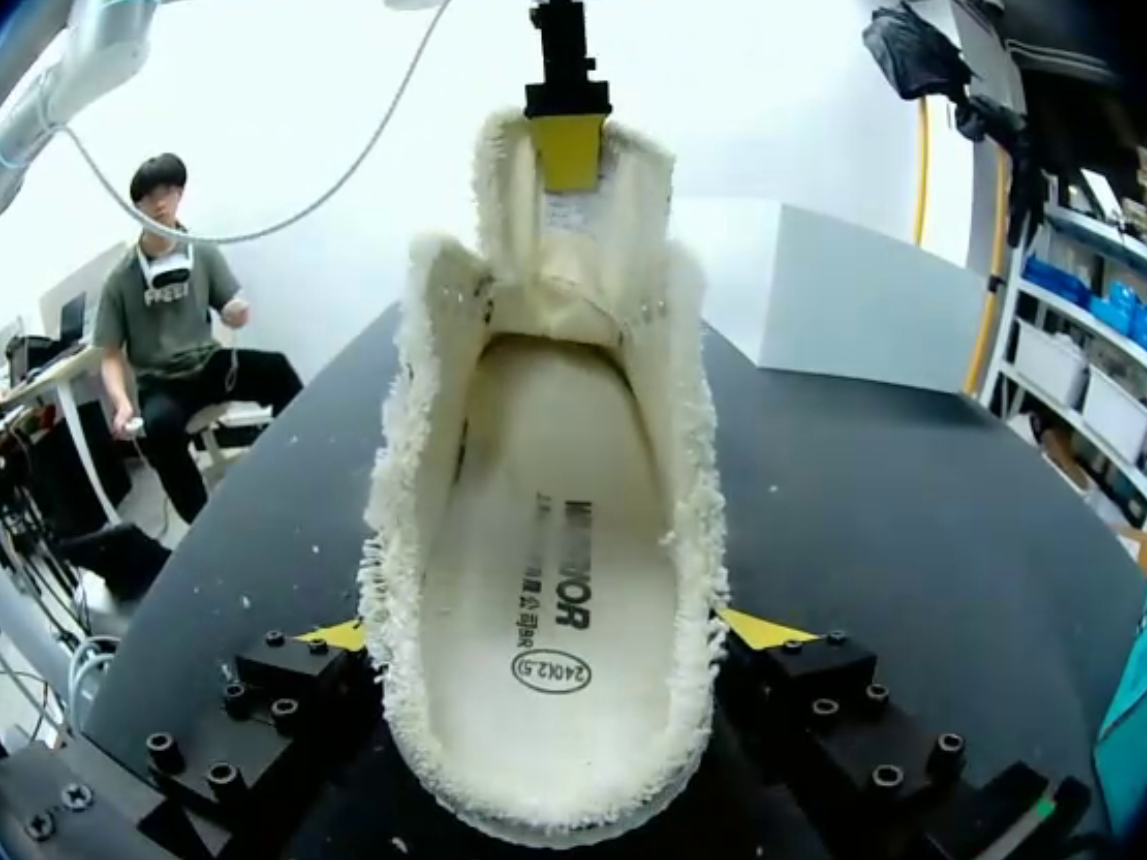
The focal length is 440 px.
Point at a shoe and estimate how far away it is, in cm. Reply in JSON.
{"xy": [546, 581], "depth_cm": 11.3}
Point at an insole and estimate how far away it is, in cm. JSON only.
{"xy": [546, 637], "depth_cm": 9.5}
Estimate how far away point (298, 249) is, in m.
1.265
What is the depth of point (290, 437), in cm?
22.7
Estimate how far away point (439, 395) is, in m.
0.103
